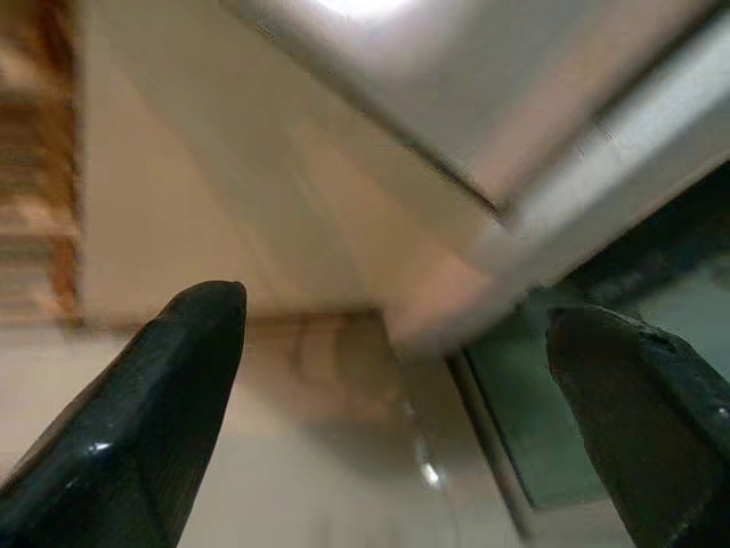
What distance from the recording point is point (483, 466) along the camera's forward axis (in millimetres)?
890

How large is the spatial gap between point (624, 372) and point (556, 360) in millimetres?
25

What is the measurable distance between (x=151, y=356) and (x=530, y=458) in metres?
0.950

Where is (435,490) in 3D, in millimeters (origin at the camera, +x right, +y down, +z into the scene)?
(127, 406, 845)

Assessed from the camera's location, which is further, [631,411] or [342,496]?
[342,496]

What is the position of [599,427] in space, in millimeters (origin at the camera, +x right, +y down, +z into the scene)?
(42, 29, 84)

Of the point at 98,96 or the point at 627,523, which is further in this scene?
the point at 98,96

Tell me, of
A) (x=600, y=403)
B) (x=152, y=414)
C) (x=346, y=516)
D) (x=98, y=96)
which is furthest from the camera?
(x=346, y=516)

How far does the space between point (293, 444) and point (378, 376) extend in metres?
0.204

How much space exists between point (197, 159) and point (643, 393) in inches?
17.26

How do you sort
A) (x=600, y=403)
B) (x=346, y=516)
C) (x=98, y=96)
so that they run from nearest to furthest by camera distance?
1. (x=600, y=403)
2. (x=98, y=96)
3. (x=346, y=516)

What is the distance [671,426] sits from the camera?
66 mm

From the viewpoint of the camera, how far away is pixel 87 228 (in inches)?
20.09

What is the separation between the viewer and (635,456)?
2.89 inches

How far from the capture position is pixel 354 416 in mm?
848

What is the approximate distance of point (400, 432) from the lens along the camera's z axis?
864 mm

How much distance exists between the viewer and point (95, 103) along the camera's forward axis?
37.4 centimetres

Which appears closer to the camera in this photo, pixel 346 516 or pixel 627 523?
pixel 627 523

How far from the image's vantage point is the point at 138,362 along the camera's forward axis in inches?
2.51

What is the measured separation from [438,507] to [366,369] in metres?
0.278

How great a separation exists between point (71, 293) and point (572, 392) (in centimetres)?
71.5

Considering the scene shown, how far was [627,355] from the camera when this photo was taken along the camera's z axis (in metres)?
0.076

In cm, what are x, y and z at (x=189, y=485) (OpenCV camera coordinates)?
(-2.8, 3.5, 7.3)
